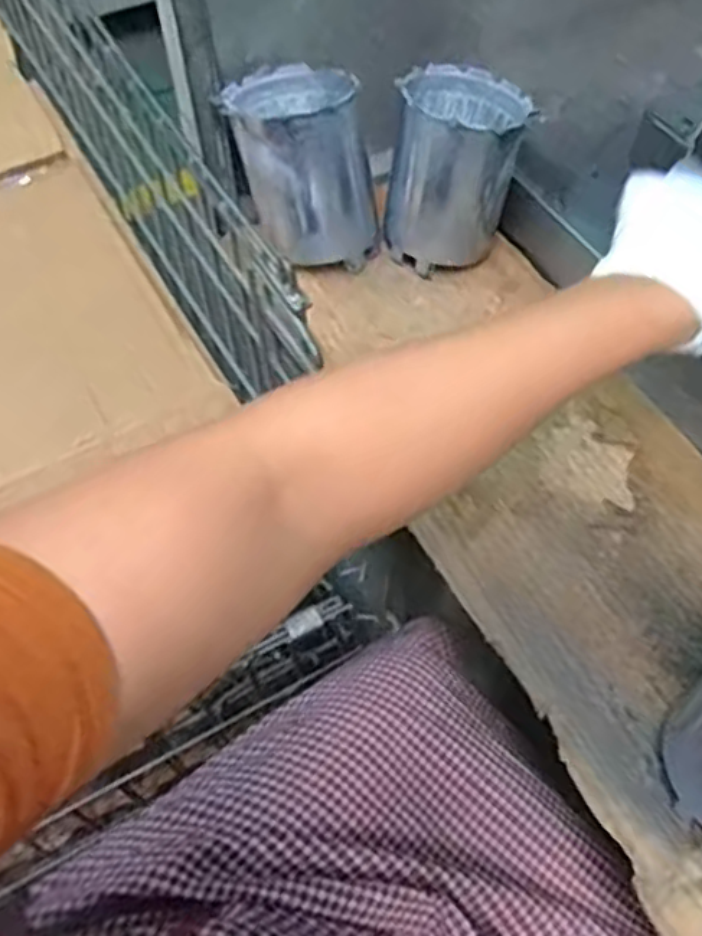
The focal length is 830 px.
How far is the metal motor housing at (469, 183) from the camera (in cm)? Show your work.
Opposite edges: (460, 65), (460, 269)
Physical size ~ 15.7 cm
Size in pixels = 269 - 65 = 204 px
Distance from the camera = focal length * physical size / size in pixels = 830 * 15.7 / 204 = 63.9 cm
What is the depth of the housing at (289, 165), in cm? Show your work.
Opposite edges: (298, 63), (298, 266)
Physical size ~ 15.2 cm
Size in pixels = 266 - 63 = 203 px
Distance from the camera = focal length * physical size / size in pixels = 830 * 15.2 / 203 = 62.1 cm
